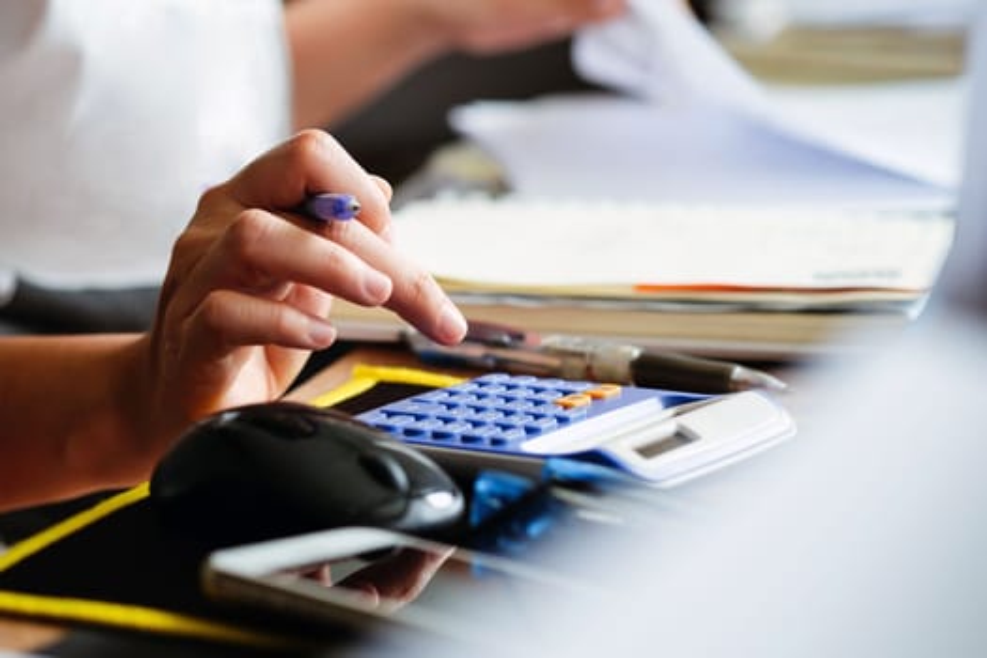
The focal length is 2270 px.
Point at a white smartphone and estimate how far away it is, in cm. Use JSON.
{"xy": [384, 581], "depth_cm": 63.2}
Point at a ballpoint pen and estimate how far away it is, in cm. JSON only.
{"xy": [591, 361], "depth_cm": 82.4}
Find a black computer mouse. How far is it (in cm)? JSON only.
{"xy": [297, 478], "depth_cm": 65.2}
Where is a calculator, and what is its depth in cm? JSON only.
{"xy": [583, 425], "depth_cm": 71.9}
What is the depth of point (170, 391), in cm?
79.1
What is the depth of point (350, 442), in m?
0.664
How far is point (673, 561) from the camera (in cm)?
63.2
